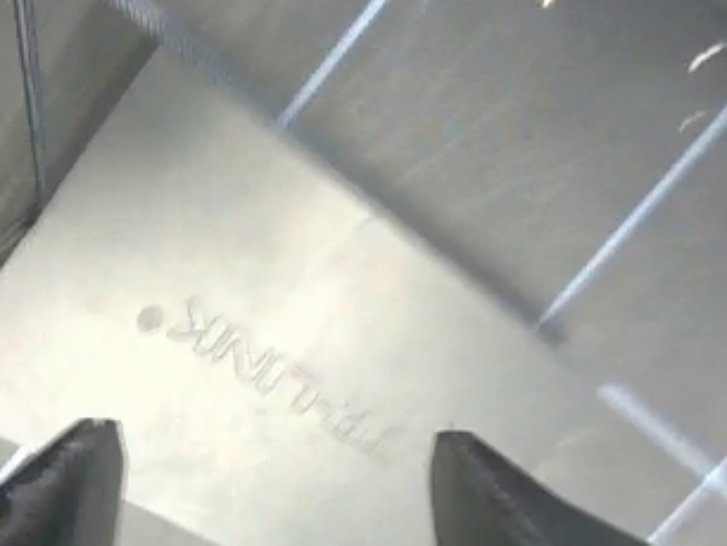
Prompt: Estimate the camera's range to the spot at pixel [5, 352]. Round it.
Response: 21 centimetres

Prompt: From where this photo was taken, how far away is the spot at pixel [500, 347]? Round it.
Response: 25 centimetres

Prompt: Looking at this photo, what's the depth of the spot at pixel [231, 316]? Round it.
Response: 22 centimetres

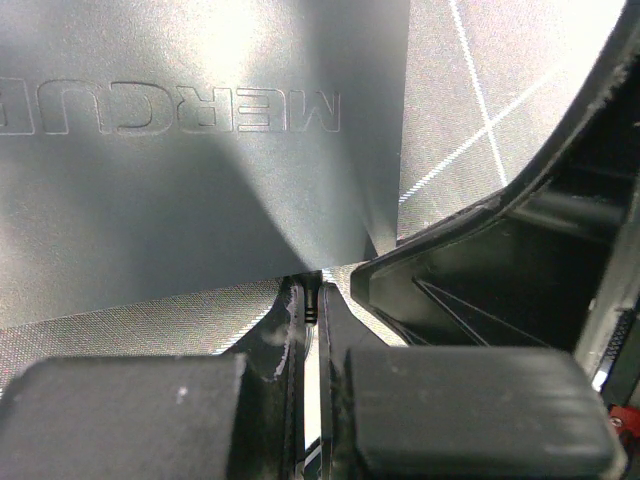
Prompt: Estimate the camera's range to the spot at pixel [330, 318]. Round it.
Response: 10 centimetres

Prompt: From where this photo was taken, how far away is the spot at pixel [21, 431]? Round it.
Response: 3 centimetres

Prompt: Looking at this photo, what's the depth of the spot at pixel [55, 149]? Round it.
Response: 9 centimetres

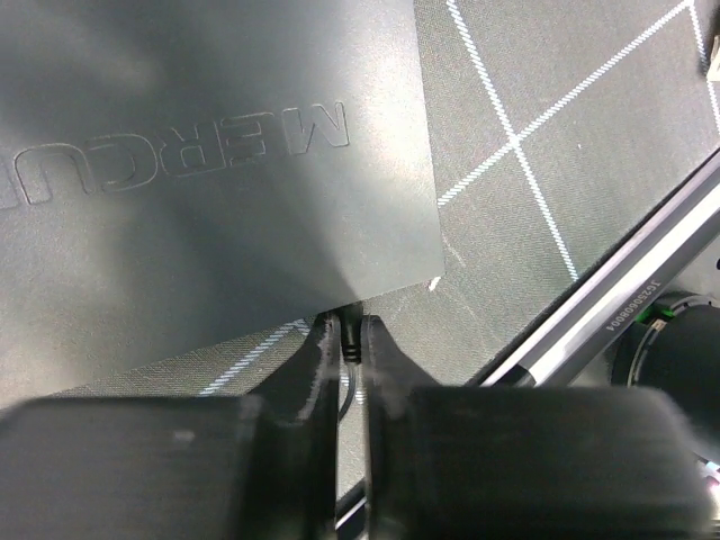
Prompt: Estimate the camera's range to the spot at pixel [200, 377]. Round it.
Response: 14 centimetres

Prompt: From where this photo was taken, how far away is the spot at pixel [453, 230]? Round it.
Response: 16 centimetres

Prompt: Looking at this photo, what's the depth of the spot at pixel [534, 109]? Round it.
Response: 17 centimetres

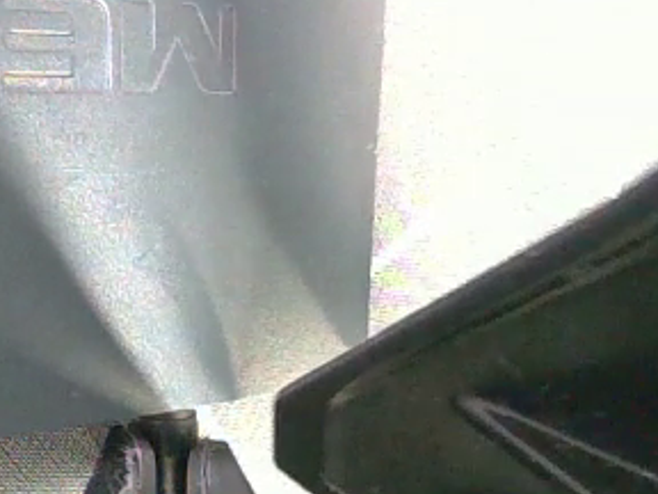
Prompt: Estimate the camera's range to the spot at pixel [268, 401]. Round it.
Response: 16 centimetres

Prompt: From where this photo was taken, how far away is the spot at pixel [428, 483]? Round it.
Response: 10 centimetres

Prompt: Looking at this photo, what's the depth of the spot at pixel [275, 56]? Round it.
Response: 12 centimetres

